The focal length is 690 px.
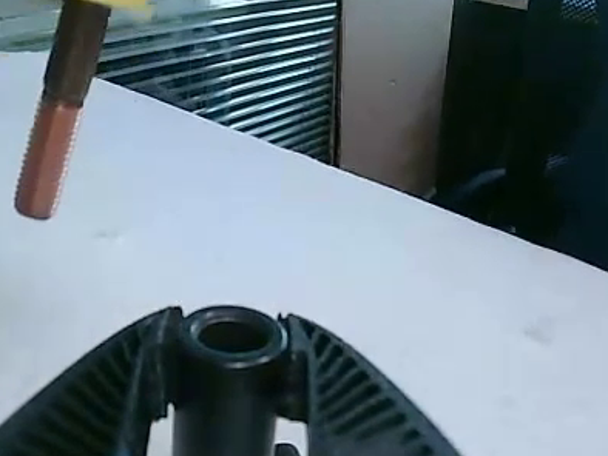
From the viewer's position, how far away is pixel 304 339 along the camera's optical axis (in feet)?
0.41

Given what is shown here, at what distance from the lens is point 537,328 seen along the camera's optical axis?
1.290 feet

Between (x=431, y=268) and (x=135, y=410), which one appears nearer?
(x=135, y=410)

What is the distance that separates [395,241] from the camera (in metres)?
0.46

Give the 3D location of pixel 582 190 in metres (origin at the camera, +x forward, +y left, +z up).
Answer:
(0.671, -0.257, 0.035)

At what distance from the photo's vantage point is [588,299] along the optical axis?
0.43 metres

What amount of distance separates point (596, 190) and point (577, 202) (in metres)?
0.02

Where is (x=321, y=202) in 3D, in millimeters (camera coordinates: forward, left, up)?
(495, -12, 18)

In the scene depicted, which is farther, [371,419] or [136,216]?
[136,216]

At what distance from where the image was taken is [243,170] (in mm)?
529

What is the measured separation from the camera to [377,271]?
16.56 inches

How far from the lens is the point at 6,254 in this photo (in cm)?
38.6

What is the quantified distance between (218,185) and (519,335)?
0.23 meters

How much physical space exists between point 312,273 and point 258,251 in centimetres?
3.8

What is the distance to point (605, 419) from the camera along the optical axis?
0.34 metres

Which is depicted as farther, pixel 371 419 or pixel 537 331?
pixel 537 331

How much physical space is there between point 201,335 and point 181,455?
0.077 feet
